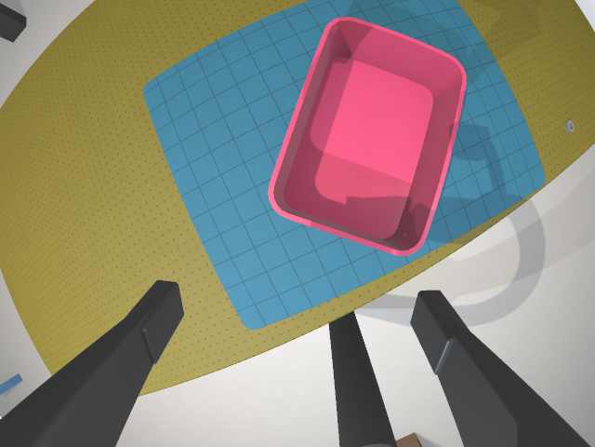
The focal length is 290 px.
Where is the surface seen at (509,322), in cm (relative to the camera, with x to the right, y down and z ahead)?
(102.0, 47.8, 106.1)

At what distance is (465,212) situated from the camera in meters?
0.297

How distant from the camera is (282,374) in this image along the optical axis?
3.750ft

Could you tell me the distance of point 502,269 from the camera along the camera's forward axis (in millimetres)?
1044

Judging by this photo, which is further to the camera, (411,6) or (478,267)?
(478,267)

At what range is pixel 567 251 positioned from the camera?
1010mm

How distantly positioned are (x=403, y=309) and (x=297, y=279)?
0.933 meters

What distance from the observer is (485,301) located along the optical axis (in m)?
1.061

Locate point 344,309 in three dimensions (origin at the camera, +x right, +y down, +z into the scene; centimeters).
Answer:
(5.4, 9.9, 31.6)

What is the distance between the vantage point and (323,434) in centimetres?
116.3

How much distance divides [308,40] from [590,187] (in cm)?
173.3

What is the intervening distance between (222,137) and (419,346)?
1.187m

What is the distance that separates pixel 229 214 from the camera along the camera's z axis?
12.37 inches

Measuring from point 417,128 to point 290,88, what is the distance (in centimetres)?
15.0

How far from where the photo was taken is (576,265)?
3.314 ft

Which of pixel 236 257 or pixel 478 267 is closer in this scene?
pixel 236 257

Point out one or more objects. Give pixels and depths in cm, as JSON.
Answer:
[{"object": "bin", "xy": [370, 137], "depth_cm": 29.5}, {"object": "nut", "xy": [569, 127], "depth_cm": 26.7}]

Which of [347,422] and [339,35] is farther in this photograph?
[347,422]
